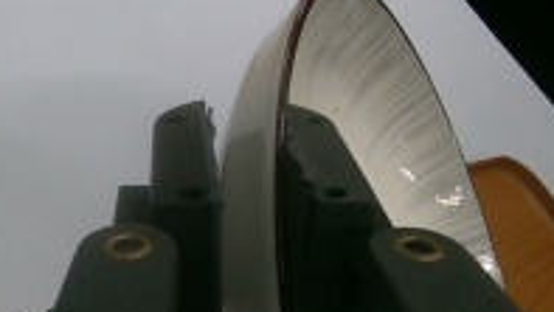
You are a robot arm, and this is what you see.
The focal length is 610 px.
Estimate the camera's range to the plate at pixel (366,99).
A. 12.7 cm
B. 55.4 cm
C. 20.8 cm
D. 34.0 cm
C
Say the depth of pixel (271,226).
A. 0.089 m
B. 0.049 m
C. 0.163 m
A
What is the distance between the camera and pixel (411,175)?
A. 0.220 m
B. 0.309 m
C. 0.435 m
A
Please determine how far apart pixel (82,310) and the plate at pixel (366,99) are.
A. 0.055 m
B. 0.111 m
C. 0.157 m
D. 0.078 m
C
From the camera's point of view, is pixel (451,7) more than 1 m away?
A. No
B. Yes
A
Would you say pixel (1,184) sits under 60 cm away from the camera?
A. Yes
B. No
A
